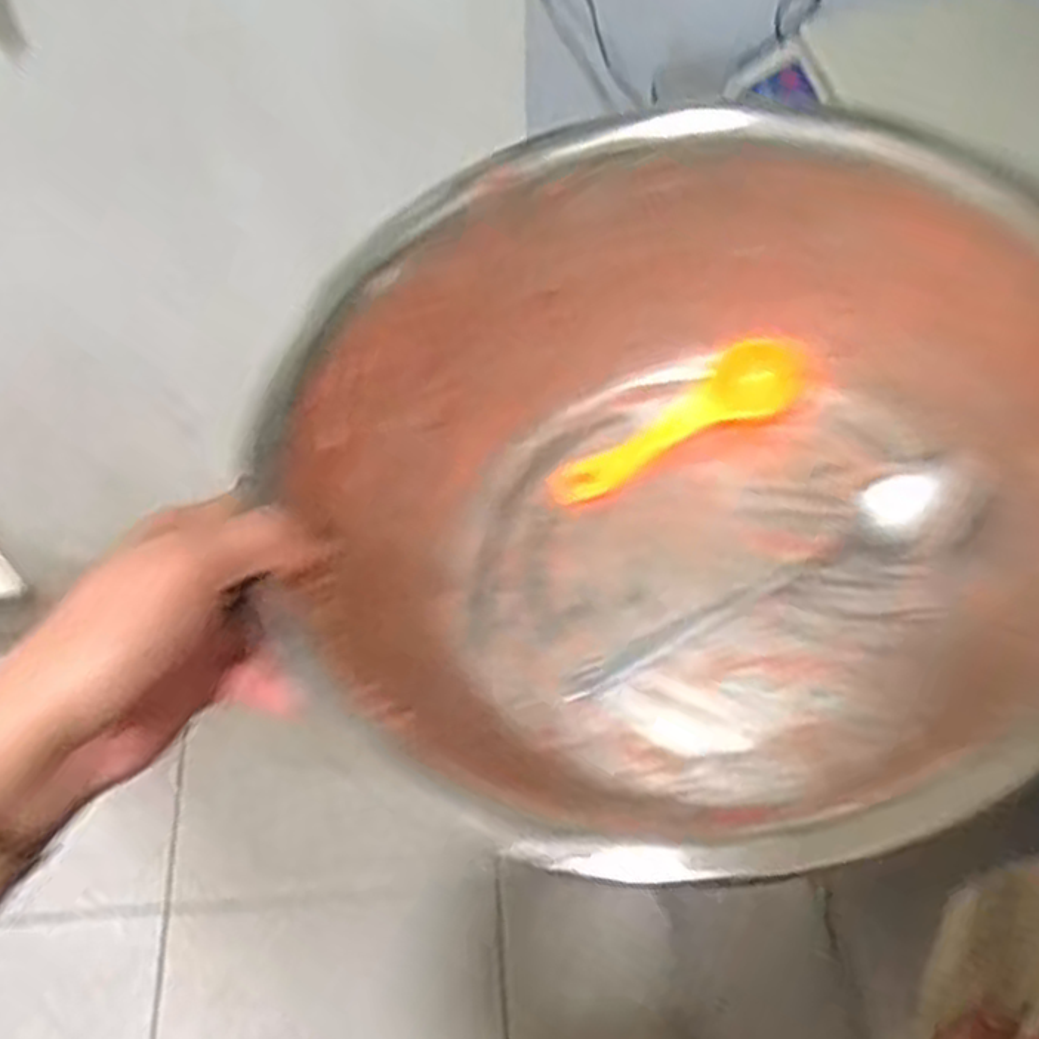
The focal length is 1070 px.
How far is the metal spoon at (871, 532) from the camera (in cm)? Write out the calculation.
Edge pixels: (576, 701), (938, 465)
Real size parallel to the image plane ≈ 17.0 cm
Size in pixels = √((938 - 576)² + (701 - 465)²) = 432 px
Distance from the camera = focal length · real size / size in pixels = 1070 · 17.0 / 432 = 42.1 cm
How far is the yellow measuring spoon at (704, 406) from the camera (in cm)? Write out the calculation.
Edge pixels: (549, 482), (808, 360)
Real size parallel to the image plane ≈ 12.7 cm
Size in pixels = √((808 - 549)² + (482 - 360)²) = 286 px
Distance from the camera = focal length · real size / size in pixels = 1070 · 12.7 / 286 = 47.5 cm
